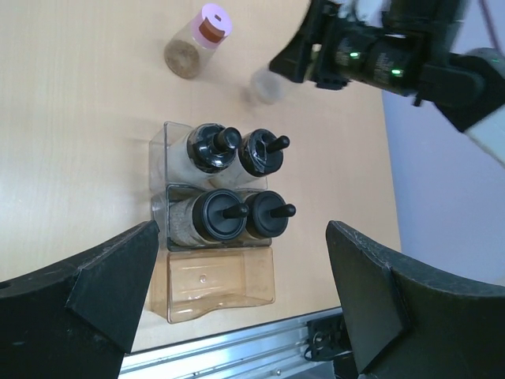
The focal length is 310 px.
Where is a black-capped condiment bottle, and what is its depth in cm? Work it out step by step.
Location: (206, 151)
Edges: (189, 133), (214, 175)
Apparent size = √((214 − 189)² + (175 − 133)²) = 49 px
True size ≈ 5.6 cm
Distance from the camera = focal length × true size ÷ apparent size = 310 × 5.6 ÷ 49 = 35.4 cm
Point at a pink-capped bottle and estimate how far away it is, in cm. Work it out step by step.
Location: (192, 47)
Edges: (183, 27), (213, 53)
Apparent size = √((213 − 183)² + (53 − 27)²) = 40 px
True size ≈ 5.4 cm
Distance from the camera = focal length × true size ÷ apparent size = 310 × 5.4 ÷ 40 = 41.9 cm
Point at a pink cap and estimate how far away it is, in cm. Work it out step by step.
Location: (211, 25)
Edges: (196, 14), (225, 38)
Apparent size = √((225 − 196)² + (38 − 14)²) = 38 px
True size ≈ 4.6 cm
Distance from the camera = focal length × true size ÷ apparent size = 310 × 4.6 ÷ 38 = 37.5 cm
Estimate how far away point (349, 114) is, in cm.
74.2
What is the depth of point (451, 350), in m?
0.059
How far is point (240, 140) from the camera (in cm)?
34.0
